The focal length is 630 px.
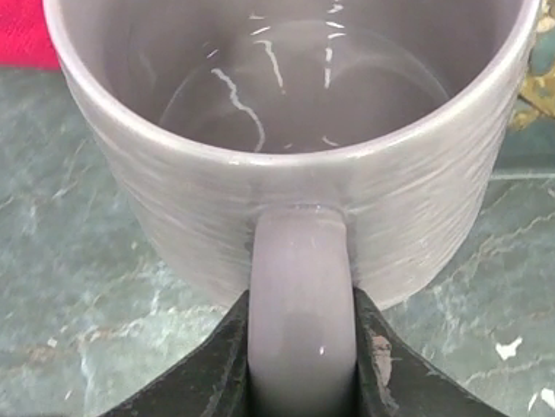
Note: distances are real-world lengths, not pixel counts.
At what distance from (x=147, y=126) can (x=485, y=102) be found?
60 mm

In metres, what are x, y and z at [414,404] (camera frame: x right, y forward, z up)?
(0.018, 0.081, -0.026)

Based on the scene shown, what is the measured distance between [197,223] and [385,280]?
5.1 centimetres

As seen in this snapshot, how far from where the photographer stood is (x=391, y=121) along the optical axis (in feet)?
0.64

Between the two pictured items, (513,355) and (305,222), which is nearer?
(305,222)

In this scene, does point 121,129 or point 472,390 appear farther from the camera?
point 472,390

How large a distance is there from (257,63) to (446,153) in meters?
0.10

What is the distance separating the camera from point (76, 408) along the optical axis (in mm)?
255

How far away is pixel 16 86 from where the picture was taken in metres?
0.27

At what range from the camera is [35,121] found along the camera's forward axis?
269 mm

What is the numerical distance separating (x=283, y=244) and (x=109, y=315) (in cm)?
16.4

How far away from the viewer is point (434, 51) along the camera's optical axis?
180 mm

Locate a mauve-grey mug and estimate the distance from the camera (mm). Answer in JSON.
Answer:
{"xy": [297, 63], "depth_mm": 197}

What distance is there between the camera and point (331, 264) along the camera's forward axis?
4.40 inches

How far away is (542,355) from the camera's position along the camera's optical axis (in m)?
0.24

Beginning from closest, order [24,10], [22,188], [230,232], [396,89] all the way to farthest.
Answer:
[230,232] → [396,89] → [24,10] → [22,188]

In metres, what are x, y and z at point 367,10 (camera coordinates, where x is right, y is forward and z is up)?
(0.027, 0.185, 0.058)

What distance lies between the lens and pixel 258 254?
0.12 meters
